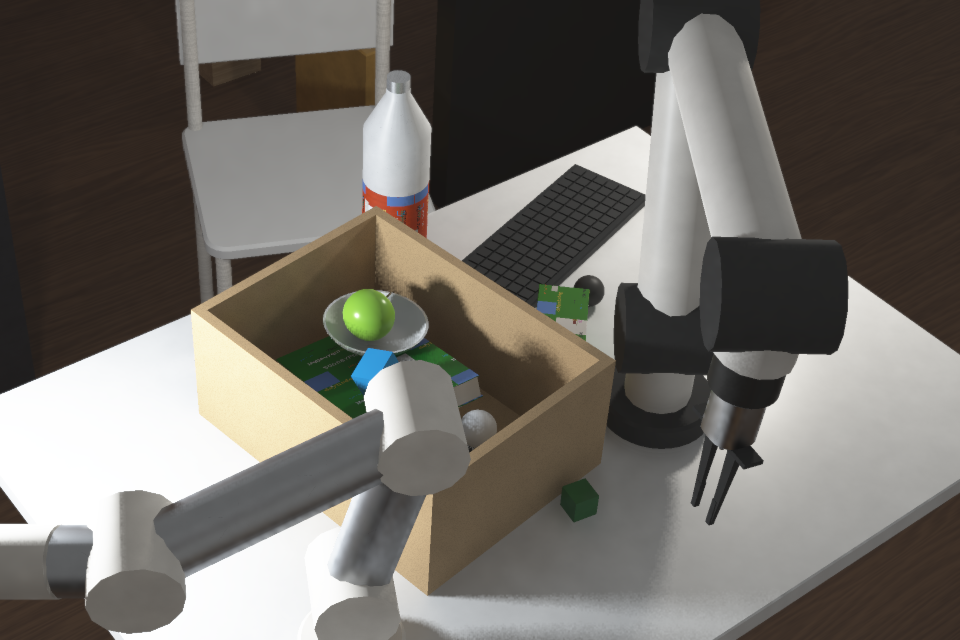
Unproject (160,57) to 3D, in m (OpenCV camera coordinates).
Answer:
(-0.838, -0.688, 4.328)

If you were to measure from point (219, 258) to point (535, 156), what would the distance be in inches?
45.98

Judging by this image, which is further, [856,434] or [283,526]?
[856,434]

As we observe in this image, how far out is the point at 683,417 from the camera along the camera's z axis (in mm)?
2037

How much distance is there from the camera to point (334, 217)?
309.9 cm

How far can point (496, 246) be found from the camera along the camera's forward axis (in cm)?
230.3

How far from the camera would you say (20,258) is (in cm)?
367.5

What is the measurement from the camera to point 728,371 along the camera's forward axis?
160.1 cm

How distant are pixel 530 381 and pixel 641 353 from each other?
149 mm

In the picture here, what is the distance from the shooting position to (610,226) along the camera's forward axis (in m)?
2.357

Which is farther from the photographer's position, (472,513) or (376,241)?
(376,241)

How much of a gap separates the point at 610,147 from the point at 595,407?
0.708 metres

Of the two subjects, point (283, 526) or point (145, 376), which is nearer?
point (283, 526)

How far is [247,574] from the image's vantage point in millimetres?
1856

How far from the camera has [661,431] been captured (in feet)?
6.626

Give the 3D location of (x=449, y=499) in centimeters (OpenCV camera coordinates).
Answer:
(-3.3, 19.3, 177.1)

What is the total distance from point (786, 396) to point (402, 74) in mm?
642

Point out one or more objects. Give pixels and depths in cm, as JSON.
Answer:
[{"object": "block", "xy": [579, 500], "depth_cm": 192.6}]
